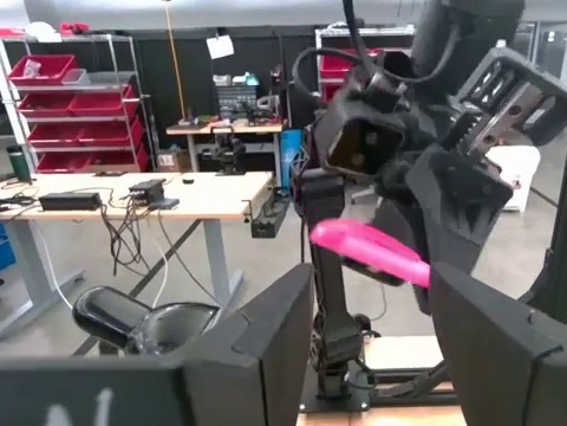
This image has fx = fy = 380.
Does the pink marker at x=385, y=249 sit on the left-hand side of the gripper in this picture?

no

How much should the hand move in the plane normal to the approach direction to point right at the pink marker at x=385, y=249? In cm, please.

Move the gripper 1.2 centimetres to the right and 2.3 centimetres down.

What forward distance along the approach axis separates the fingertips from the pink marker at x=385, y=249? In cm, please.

Still 7.3 centimetres.

